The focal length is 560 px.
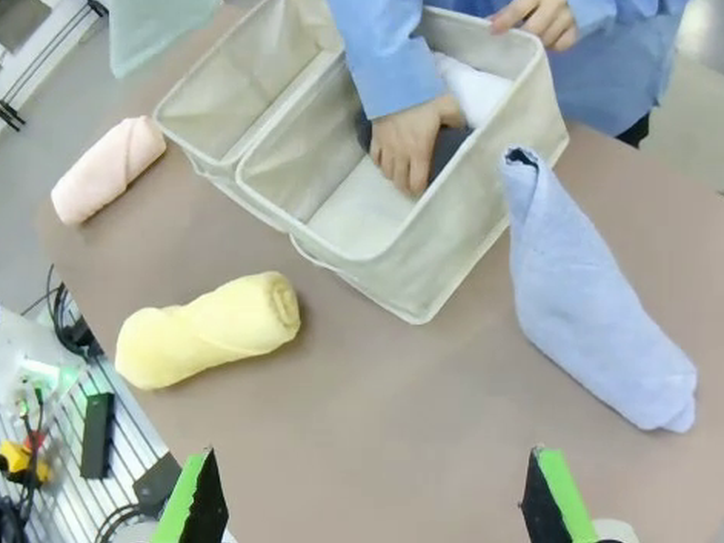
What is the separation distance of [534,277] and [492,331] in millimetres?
129

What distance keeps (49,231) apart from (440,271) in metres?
0.79

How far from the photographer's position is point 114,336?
2.432ft

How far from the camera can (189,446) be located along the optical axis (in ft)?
1.99

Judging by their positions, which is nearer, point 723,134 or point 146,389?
point 146,389

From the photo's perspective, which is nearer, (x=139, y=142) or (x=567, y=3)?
(x=567, y=3)

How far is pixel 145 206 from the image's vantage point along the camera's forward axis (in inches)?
32.98

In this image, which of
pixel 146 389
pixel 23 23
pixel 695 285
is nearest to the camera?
pixel 695 285

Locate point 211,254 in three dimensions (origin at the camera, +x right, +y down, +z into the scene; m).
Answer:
(-0.201, -0.024, 0.727)

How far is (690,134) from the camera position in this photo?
1.50 metres

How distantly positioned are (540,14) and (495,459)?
41.6cm

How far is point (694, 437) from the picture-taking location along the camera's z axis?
40.8 centimetres

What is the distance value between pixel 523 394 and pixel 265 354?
0.953 ft

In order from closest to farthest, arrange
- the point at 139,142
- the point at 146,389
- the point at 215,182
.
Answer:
the point at 146,389 → the point at 215,182 → the point at 139,142

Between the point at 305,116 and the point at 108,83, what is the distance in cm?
305.3

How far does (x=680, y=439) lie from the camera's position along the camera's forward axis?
412 millimetres

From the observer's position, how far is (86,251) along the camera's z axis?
0.86 meters

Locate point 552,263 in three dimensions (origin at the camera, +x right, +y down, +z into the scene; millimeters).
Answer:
(138, -7, 391)

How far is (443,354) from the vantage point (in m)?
0.54

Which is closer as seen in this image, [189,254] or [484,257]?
[484,257]

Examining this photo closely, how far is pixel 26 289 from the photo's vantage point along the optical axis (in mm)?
2517

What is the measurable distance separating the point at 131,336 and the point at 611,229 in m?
0.54

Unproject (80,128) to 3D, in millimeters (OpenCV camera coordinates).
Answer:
(-1665, -874, 2970)
